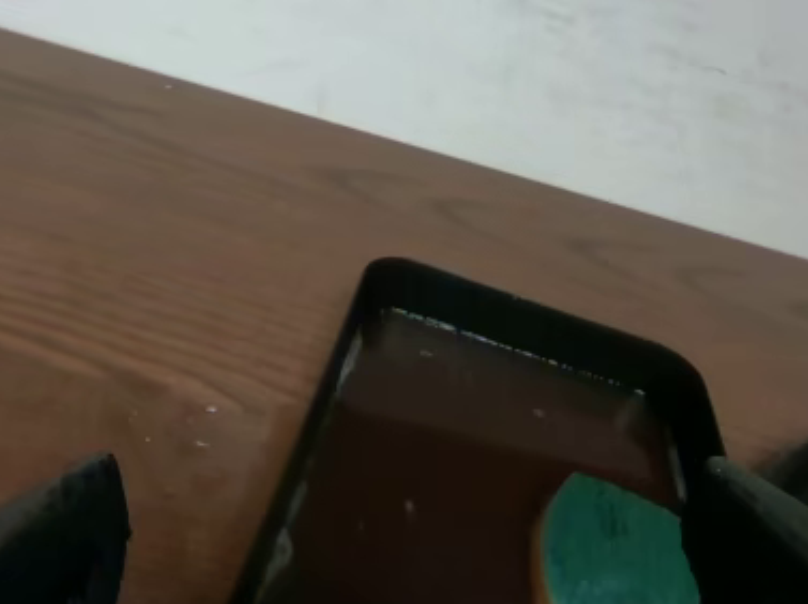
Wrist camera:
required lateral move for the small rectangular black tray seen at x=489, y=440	Right
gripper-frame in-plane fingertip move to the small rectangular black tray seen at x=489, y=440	Right: 3.9cm and down: 15.3cm
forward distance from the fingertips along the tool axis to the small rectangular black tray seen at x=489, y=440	18.3cm
